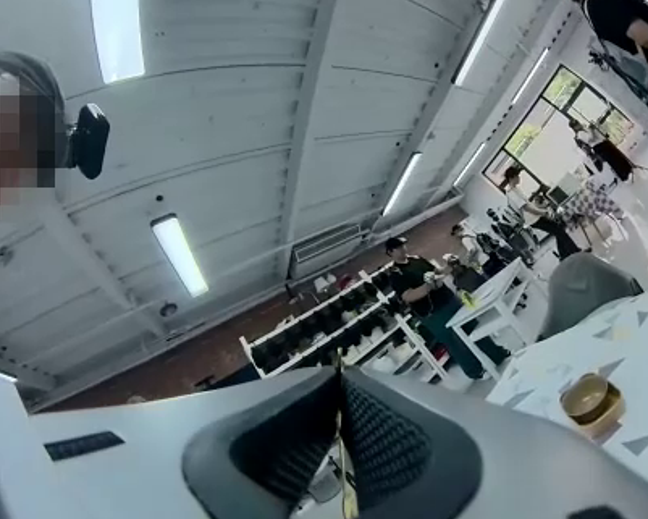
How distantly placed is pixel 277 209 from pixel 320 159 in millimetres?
794

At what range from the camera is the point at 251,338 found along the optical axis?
139.70 inches

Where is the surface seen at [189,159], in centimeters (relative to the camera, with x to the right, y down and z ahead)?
(-108.1, -78.3, 175.1)

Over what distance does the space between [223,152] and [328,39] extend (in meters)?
1.200

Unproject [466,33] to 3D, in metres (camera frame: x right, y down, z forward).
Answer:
(1.591, -2.615, 1.881)

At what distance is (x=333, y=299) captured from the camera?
11.519 feet

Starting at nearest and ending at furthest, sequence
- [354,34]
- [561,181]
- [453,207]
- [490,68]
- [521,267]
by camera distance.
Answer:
[354,34], [521,267], [561,181], [490,68], [453,207]

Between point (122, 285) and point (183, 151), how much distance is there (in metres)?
1.644

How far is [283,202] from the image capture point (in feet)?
9.373

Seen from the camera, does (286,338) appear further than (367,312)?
No

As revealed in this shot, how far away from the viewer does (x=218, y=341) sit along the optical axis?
11.350 feet

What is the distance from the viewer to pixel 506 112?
3.632m

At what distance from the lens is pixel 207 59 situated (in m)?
1.208

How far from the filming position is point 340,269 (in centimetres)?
443.9

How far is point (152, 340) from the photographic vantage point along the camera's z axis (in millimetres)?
3218

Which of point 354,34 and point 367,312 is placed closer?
point 354,34

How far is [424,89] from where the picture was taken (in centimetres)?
251.2

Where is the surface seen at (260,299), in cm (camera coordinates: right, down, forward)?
(-102.1, 65.5, 391.0)

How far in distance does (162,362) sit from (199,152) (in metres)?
3.057

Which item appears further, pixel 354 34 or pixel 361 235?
pixel 361 235

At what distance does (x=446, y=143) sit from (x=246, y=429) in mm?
5043

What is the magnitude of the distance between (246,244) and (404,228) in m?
3.391

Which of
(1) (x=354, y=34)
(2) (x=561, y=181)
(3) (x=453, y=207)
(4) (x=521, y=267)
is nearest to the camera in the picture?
(1) (x=354, y=34)
